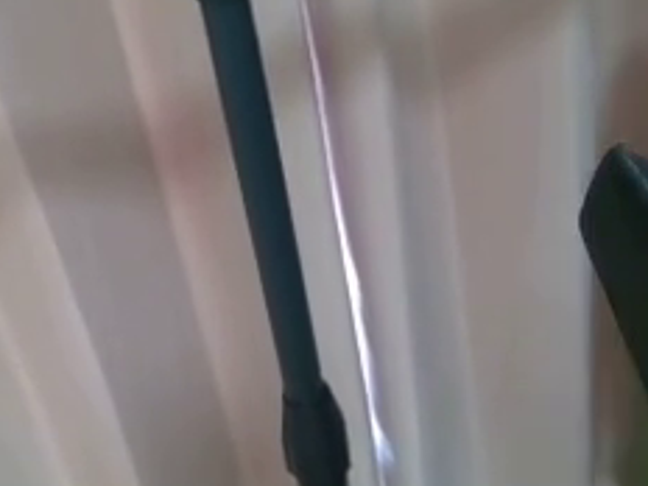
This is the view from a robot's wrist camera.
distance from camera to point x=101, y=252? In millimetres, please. The depth is 589mm.
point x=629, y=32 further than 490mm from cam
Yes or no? yes
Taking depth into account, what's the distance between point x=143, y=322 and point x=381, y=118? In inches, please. Just about 8.5in.
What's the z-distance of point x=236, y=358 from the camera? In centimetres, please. Approximately 68.8cm.
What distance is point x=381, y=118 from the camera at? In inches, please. It's about 22.9in away.
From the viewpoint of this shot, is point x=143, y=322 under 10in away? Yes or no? no
